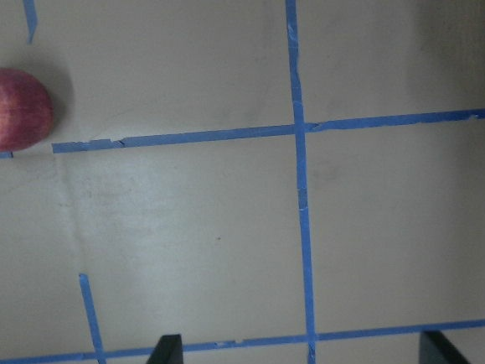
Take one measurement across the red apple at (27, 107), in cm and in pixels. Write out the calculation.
True size ≈ 6.9 cm
Edge pixels: (27, 72), (27, 148)
Size in pixels = 148 - 72 = 76 px
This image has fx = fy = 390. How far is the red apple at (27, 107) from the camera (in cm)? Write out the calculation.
Depth = focal length · true size / size in pixels = 390 · 6.9 / 76 = 35.4 cm
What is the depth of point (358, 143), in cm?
37.2
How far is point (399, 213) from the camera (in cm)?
38.7
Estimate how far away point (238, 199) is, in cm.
38.2
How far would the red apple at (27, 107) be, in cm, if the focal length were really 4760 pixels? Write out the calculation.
Depth = focal length · true size / size in pixels = 4760 · 6.9 / 76 = 432.2 cm
